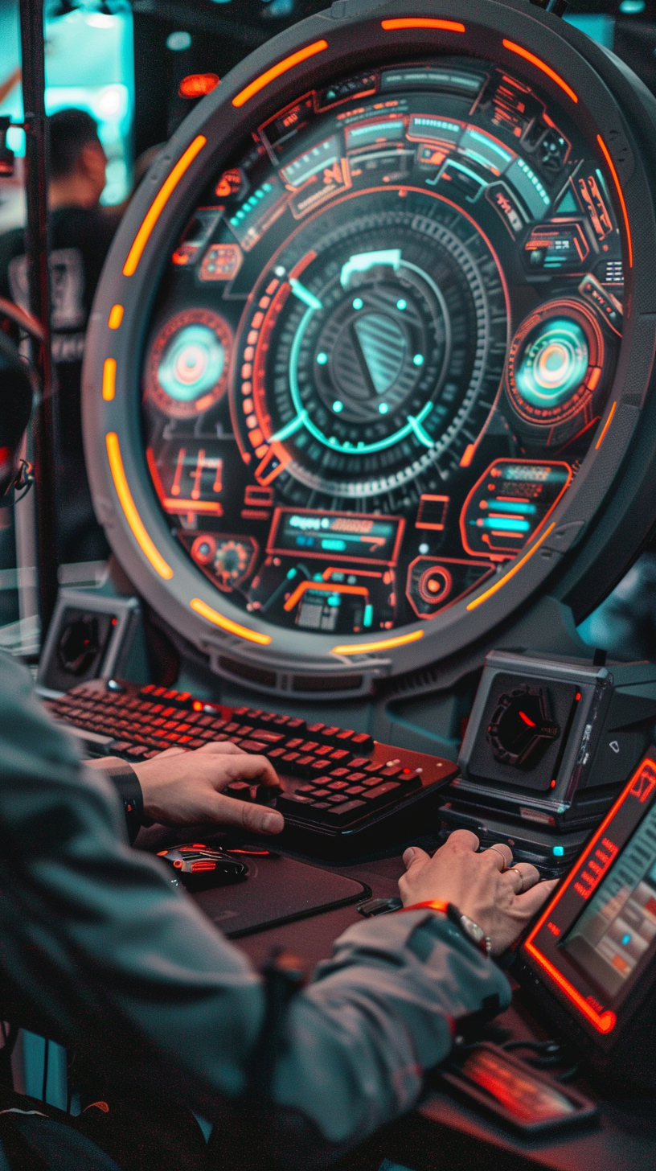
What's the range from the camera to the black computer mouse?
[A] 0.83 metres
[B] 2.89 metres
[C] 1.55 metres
[C] 1.55 metres
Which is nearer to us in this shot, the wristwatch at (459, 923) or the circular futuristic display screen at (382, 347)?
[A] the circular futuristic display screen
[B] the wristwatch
[B] the wristwatch
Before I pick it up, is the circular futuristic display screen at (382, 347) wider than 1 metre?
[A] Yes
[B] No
[B] No
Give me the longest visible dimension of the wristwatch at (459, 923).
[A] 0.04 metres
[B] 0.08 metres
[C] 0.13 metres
[B] 0.08 metres
